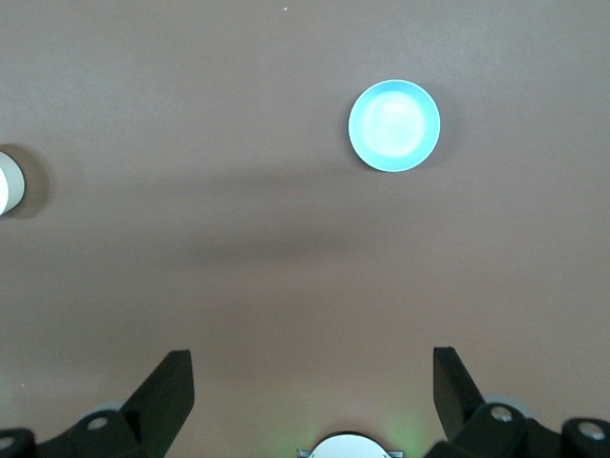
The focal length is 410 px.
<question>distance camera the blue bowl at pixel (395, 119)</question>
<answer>565 millimeters</answer>
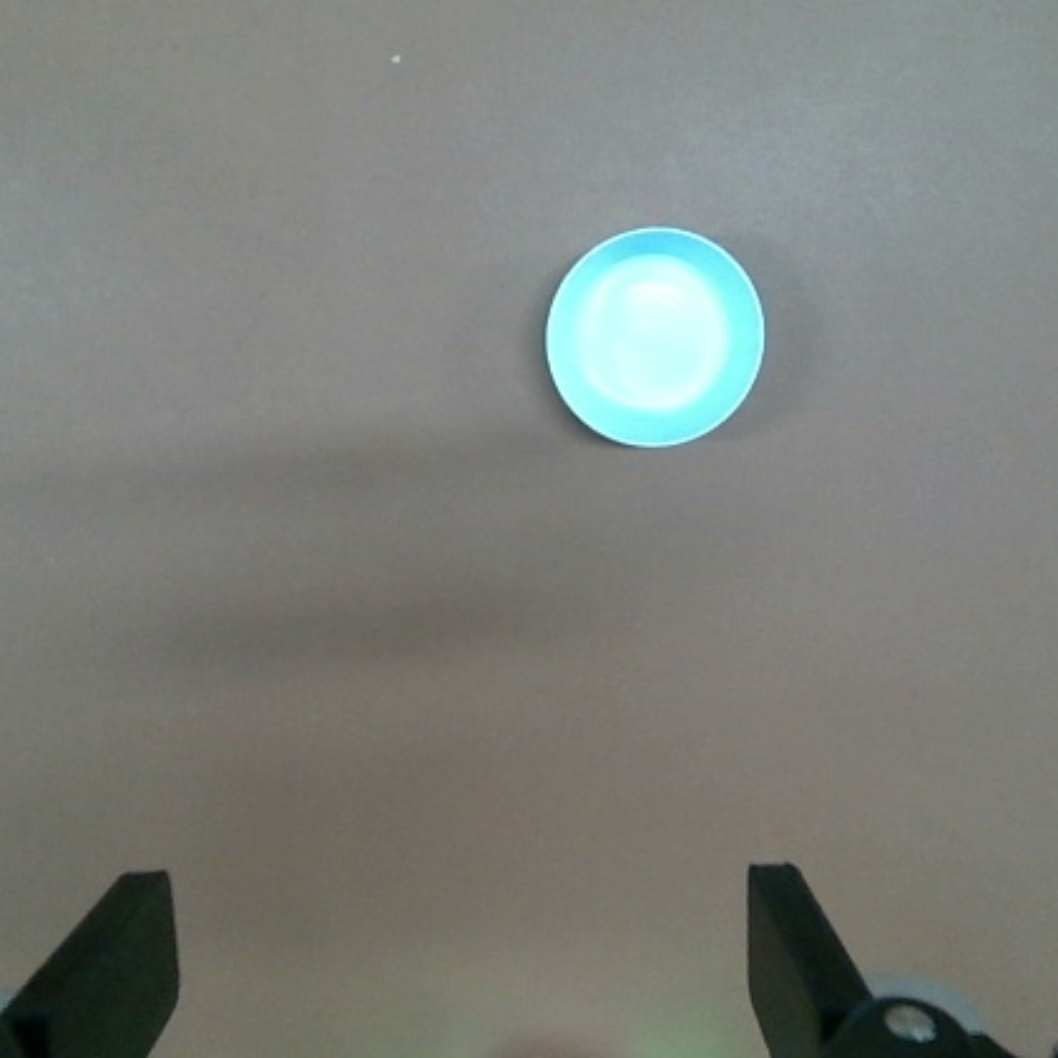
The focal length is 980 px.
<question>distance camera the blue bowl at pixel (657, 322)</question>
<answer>565 millimeters</answer>
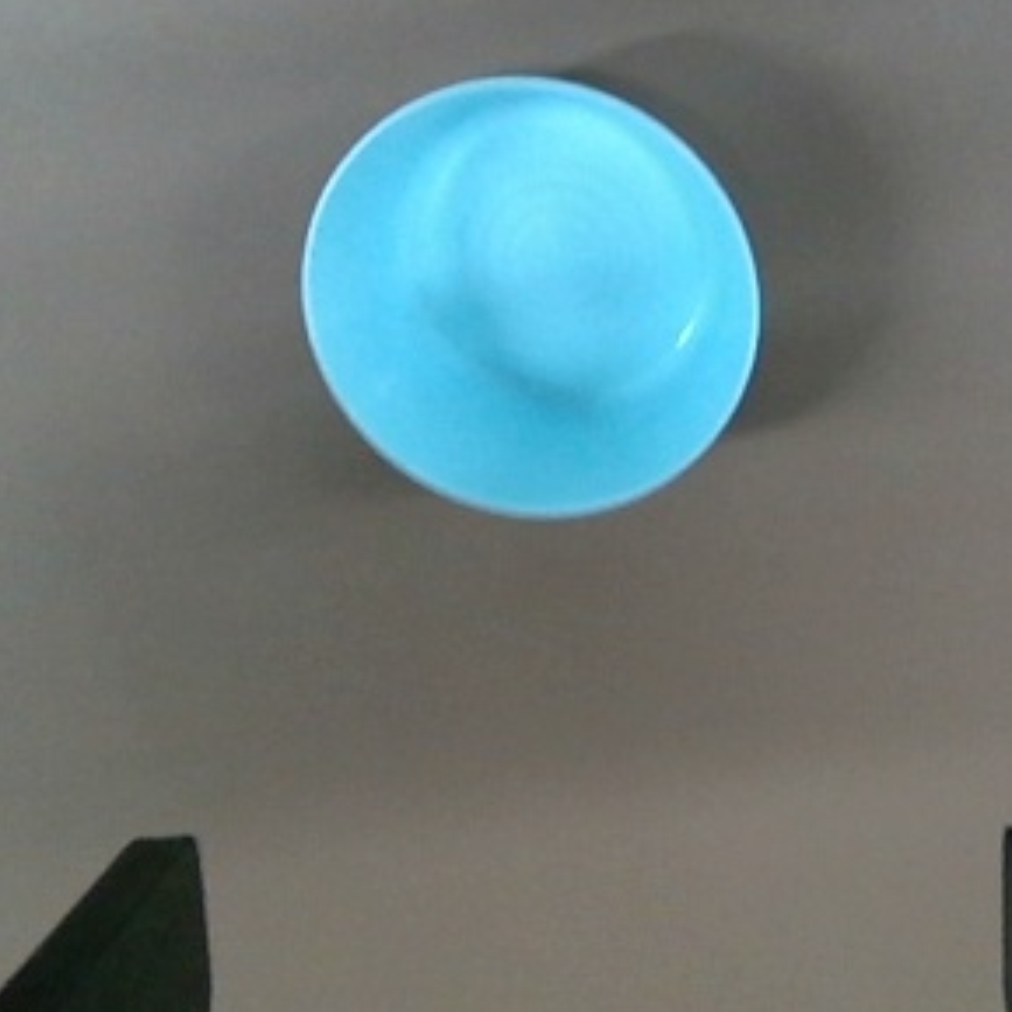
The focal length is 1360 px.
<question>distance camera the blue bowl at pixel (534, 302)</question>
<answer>397 millimeters</answer>
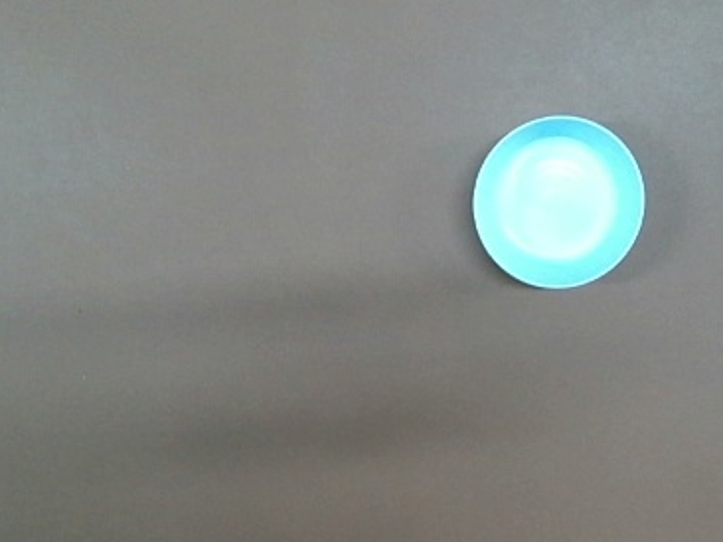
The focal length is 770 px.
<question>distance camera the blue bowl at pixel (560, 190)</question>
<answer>565 millimeters</answer>
